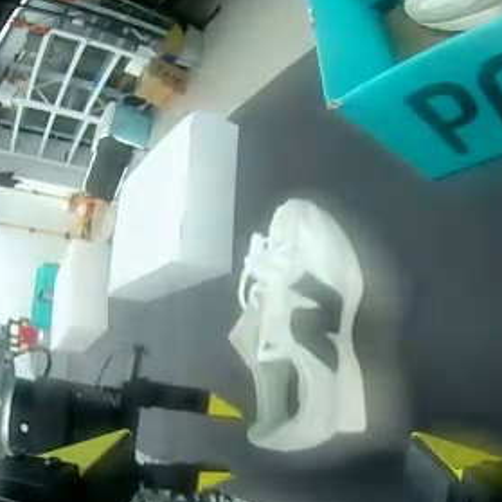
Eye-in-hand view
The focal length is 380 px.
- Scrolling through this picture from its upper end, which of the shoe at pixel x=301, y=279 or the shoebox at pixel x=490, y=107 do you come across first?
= the shoebox
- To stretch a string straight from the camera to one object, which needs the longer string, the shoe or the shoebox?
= the shoe
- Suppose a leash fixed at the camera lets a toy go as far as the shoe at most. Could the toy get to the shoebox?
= yes
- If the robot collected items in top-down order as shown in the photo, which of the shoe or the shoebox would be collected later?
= the shoe
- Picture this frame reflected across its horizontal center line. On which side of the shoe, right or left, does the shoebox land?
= right
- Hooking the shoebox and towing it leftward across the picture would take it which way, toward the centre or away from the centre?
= toward the centre
